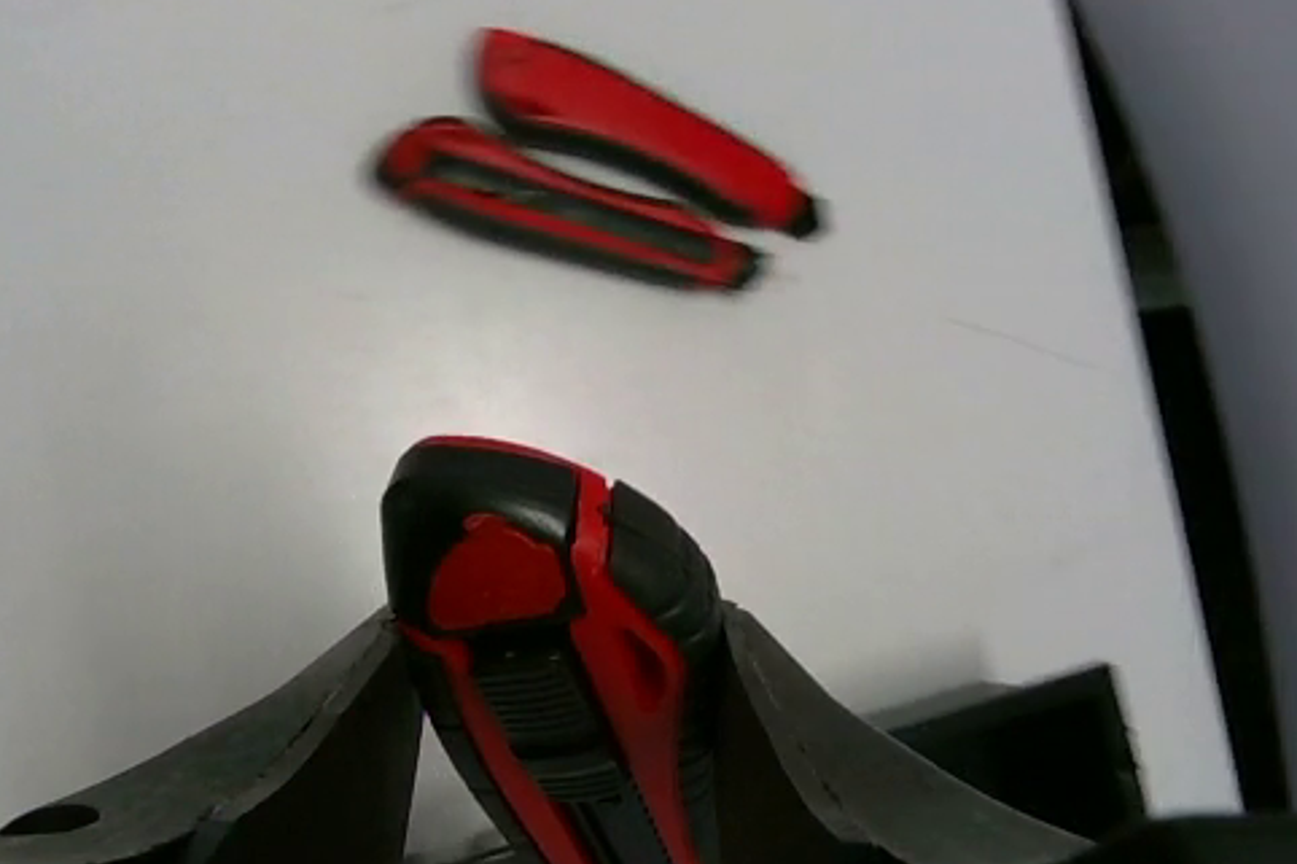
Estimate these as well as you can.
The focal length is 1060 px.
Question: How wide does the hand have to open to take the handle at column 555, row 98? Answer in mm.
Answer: 32

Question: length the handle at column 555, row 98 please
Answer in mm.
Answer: 148

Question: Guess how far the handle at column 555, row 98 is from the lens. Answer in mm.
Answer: 414

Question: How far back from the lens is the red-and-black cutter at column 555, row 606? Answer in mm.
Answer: 124

